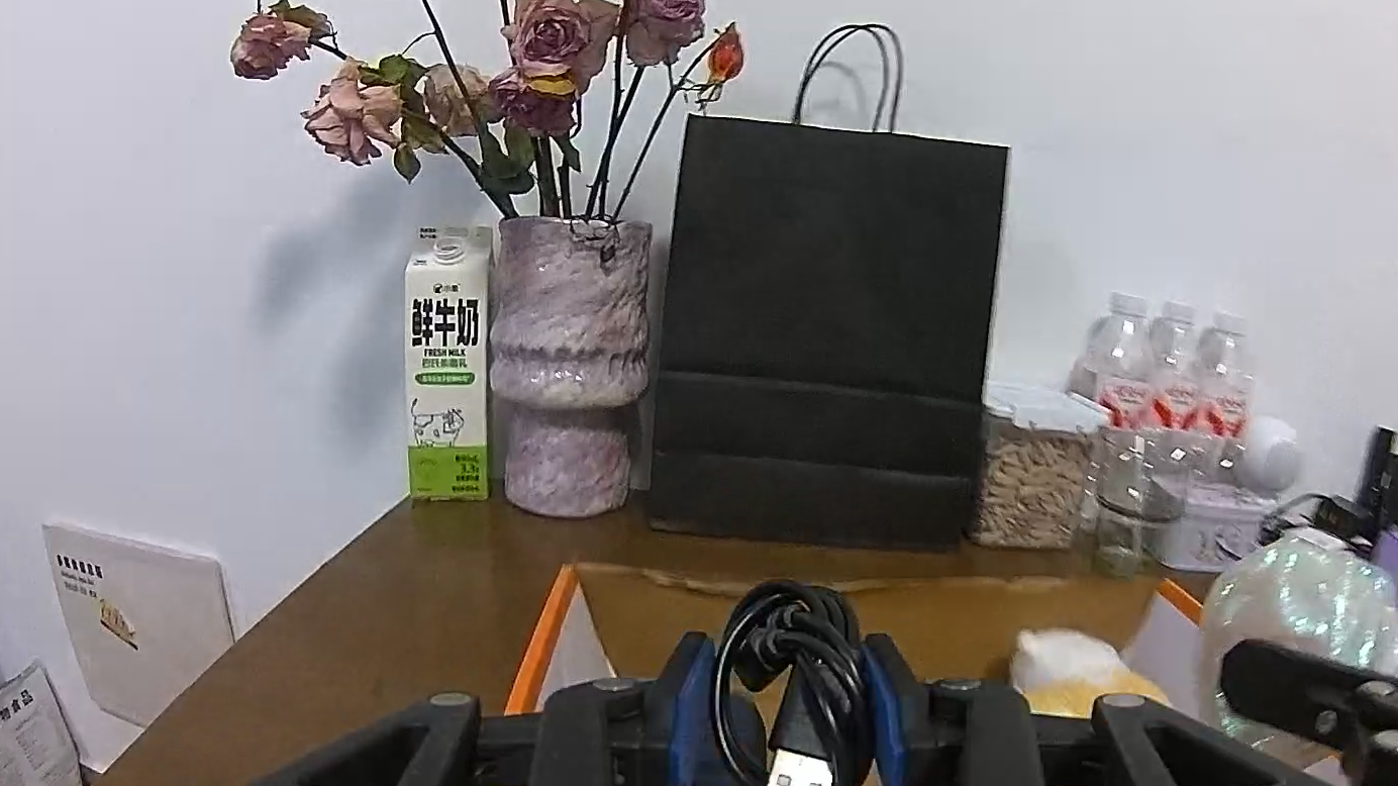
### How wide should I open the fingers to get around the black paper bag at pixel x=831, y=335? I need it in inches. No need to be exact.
About 10 inches, judging by the image.

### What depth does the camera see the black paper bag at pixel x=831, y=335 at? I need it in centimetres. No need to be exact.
58 centimetres from the camera.

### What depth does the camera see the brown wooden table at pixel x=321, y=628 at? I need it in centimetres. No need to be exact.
The camera is 39 centimetres from the brown wooden table at pixel x=321, y=628.

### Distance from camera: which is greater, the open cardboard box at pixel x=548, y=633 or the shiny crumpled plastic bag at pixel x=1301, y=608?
The open cardboard box.

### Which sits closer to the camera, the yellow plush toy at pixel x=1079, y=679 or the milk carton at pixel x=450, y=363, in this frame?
It's the yellow plush toy.

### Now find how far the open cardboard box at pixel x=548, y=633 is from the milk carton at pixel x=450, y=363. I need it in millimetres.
Somewhere around 383 millimetres.

